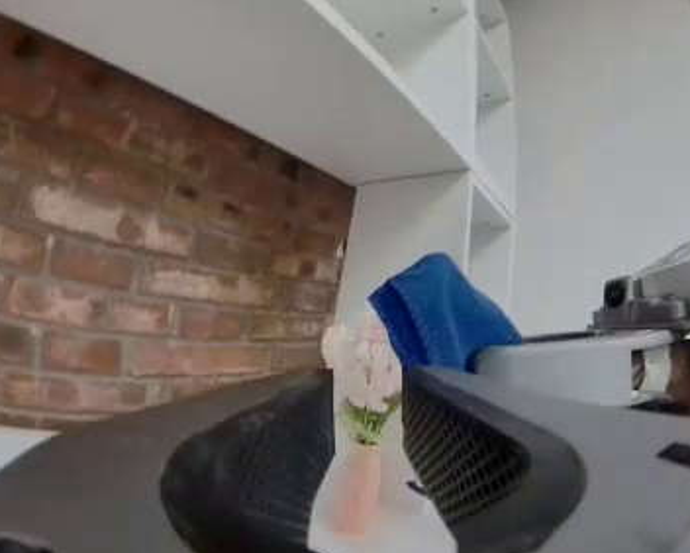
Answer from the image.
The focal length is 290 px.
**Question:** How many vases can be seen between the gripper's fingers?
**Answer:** There is one vase.

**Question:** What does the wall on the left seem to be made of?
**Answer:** Reddish-brown bricks

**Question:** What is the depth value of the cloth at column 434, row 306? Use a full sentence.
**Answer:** The cloth at column 434, row 306 sits 5.2 in from the camera.

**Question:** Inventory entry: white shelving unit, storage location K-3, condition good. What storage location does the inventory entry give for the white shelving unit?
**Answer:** The storage location given is K-3.

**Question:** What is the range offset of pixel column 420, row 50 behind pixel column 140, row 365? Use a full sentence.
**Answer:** Along the optical axis, pixel column 420, row 50 is offset behind pixel column 140, row 365 by 2.4 in.

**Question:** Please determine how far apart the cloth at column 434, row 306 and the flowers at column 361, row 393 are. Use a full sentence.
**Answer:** The flowers at column 361, row 393 lies at a distance from the cloth at column 434, row 306 of about 6.2 in.

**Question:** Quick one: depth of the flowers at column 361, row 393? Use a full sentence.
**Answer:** The estimated depth of the flowers at column 361, row 393 from the camera is 10.2 in.

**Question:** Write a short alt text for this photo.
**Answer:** Gripper facing a vase of pale flowers

